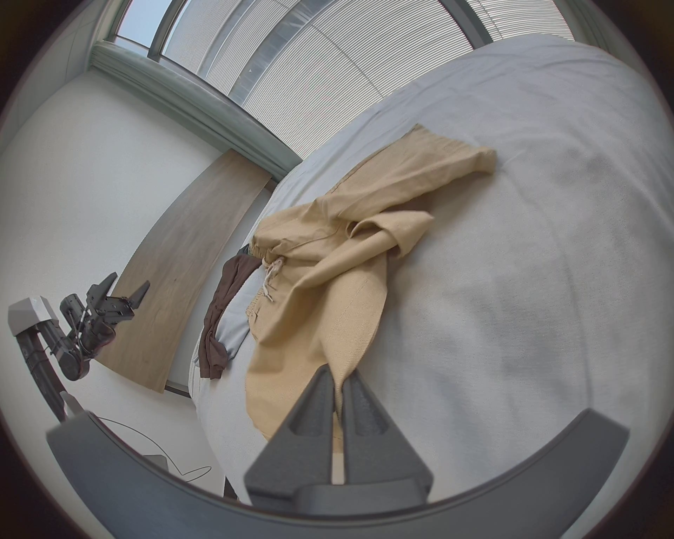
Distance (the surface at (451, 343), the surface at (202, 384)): 675 mm
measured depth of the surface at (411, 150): 240 mm
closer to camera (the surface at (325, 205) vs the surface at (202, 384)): the surface at (325, 205)
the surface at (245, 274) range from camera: 446 mm
